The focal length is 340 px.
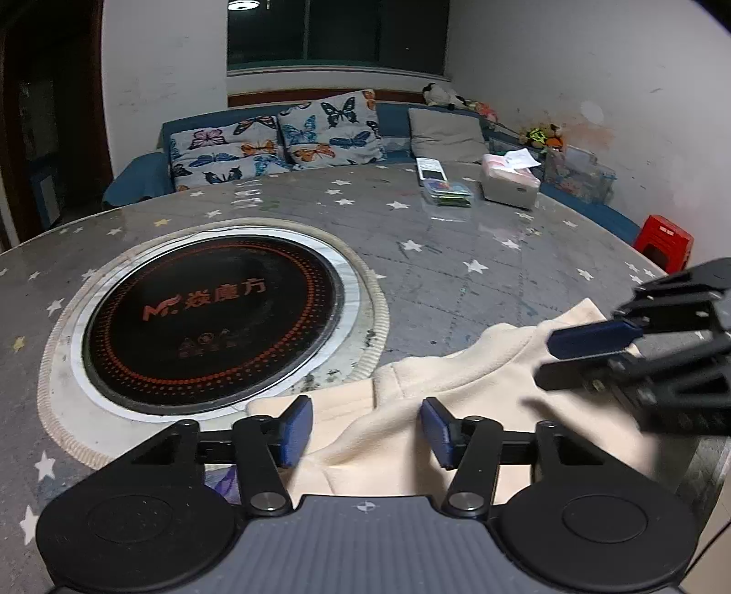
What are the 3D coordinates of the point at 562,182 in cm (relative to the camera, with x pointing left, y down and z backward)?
(-121.0, -86.5, -174.1)

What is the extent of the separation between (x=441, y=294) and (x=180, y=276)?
243 millimetres

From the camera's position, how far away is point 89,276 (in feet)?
0.935

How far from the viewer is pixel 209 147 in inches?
58.63

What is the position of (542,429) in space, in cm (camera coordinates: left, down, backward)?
(-5.4, 3.3, -9.1)

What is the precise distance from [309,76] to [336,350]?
261.5 cm

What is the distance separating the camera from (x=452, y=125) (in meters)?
2.039

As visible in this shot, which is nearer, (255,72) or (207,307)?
(207,307)

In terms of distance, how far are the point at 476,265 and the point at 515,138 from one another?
2.401 m

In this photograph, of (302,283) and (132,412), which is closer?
(132,412)

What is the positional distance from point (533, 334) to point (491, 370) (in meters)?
0.050

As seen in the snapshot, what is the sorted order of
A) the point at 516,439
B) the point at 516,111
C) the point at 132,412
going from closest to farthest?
the point at 516,439 → the point at 132,412 → the point at 516,111

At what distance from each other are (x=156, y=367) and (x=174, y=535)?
198mm

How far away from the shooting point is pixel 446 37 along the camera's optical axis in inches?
93.17

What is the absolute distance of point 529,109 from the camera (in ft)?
6.527

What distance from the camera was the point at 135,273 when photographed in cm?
29.3

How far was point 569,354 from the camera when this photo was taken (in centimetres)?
17.3

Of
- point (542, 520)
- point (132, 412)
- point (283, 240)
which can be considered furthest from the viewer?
point (283, 240)

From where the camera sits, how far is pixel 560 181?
1.751 meters

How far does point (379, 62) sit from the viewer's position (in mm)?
2363

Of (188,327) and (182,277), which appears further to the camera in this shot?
(182,277)

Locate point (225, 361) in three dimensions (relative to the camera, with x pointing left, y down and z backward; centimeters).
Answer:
(9.6, 2.7, -21.5)

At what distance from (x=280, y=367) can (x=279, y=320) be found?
0.048 m
